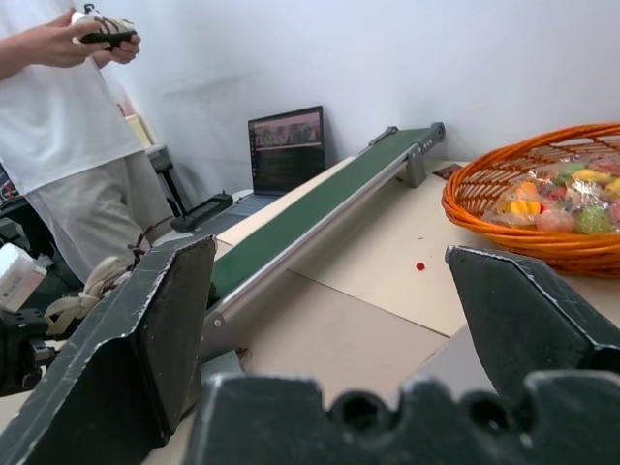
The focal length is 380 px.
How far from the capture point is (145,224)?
3.629 ft

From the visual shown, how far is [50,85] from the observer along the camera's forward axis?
0.887 metres

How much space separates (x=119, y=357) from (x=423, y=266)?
1.425 ft

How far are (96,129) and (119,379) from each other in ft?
3.480

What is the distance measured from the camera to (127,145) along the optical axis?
101.0cm

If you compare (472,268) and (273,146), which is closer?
(472,268)

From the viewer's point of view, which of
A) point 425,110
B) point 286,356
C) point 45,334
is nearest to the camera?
point 45,334

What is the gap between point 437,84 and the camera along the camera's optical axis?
2.212ft

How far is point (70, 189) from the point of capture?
3.031ft

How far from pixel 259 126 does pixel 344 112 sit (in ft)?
1.145

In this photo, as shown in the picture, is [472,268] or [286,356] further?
[286,356]

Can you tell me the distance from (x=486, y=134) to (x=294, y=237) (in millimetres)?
405

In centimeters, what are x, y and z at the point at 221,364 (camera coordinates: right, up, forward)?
(-8.0, -12.4, 35.9)

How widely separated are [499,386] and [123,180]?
42.66 inches

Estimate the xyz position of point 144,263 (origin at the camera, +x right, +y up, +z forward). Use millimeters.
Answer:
(-31, -6, 74)

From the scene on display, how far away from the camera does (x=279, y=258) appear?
0.445 metres

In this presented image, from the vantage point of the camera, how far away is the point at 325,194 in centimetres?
56.8

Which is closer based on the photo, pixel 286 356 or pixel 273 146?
pixel 286 356

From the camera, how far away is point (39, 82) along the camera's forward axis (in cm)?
87.5

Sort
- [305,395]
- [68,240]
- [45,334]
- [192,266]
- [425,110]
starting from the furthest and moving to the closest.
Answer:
[68,240] > [425,110] > [45,334] > [192,266] > [305,395]

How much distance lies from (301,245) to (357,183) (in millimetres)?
157

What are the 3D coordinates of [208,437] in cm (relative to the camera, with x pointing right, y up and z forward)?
(-1.1, -2.3, 4.3)

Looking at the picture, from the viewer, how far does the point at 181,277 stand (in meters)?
0.077
